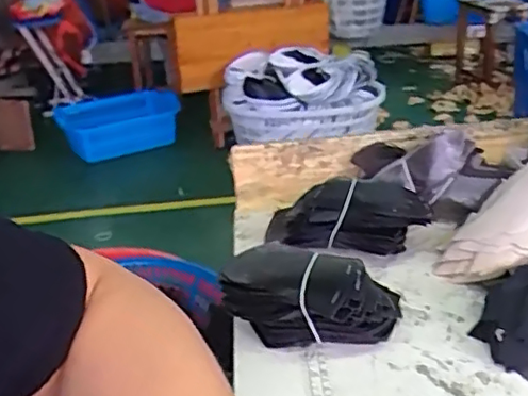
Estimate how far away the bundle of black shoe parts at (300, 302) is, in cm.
57.6
